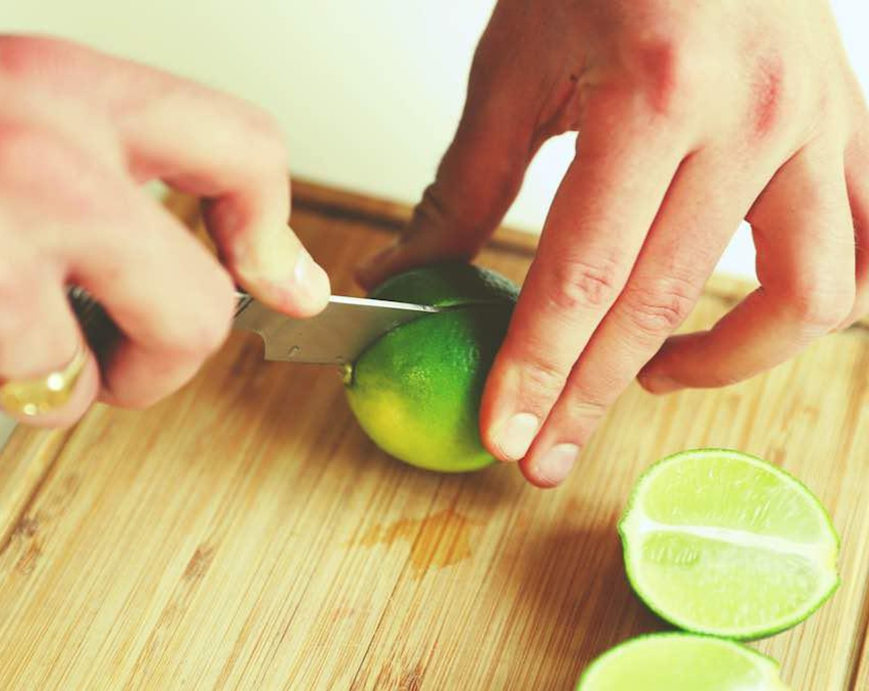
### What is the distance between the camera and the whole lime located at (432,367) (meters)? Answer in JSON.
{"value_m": 0.43}

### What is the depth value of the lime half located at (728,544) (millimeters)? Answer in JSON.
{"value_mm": 436}

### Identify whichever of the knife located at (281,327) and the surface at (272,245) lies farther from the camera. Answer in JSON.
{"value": "knife located at (281,327)"}

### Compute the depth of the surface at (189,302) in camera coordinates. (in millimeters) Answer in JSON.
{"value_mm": 349}

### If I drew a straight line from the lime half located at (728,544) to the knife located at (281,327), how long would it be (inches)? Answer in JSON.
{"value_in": 5}

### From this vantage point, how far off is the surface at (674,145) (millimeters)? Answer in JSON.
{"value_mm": 404}

